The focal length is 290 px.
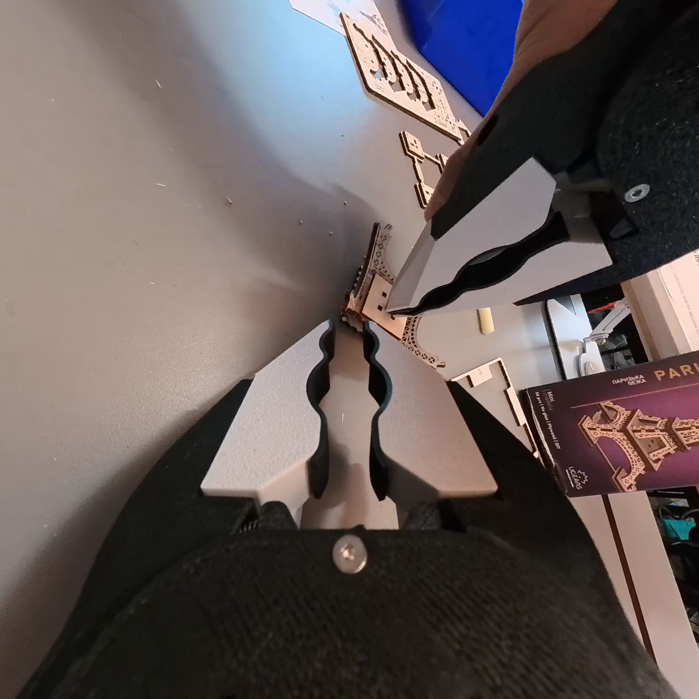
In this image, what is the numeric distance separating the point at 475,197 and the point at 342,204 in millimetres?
120

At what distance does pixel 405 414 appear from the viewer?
0.082 metres

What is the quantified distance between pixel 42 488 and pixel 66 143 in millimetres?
125

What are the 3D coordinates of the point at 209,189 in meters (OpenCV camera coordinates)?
(-0.069, -0.079, 0.145)

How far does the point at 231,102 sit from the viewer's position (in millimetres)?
169

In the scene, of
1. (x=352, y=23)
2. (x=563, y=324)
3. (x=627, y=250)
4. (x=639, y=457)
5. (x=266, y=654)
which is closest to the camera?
(x=266, y=654)

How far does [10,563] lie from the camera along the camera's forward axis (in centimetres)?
7.7

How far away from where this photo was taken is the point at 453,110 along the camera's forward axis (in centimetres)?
40.0

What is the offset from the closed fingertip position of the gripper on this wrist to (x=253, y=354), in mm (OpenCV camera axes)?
(-44, 17, -19)

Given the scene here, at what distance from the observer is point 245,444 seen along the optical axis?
0.073 m

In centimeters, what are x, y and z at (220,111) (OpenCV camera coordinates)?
(-7.2, -13.2, 16.3)

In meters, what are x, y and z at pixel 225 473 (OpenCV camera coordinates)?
(-0.028, 0.028, 0.066)

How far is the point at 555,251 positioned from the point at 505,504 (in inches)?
4.02

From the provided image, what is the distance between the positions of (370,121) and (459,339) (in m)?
0.207

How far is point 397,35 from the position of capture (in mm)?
357

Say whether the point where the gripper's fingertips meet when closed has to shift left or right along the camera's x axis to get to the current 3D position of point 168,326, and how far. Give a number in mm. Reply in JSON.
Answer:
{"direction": "left", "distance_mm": 72}

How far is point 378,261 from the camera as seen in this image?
0.615ft

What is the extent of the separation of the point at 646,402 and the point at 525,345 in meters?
0.106

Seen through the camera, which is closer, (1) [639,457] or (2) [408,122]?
(1) [639,457]

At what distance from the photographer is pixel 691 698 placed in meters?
0.304

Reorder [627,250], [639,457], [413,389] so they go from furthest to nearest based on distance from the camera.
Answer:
[639,457] > [627,250] > [413,389]

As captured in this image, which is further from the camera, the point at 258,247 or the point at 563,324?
the point at 563,324

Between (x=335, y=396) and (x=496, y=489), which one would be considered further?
(x=335, y=396)

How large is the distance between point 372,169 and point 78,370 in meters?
0.235

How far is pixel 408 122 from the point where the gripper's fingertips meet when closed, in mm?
274

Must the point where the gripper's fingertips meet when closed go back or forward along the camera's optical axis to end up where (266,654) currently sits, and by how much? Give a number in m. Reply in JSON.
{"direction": "back", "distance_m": 0.113}

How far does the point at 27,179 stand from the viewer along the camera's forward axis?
0.103 metres
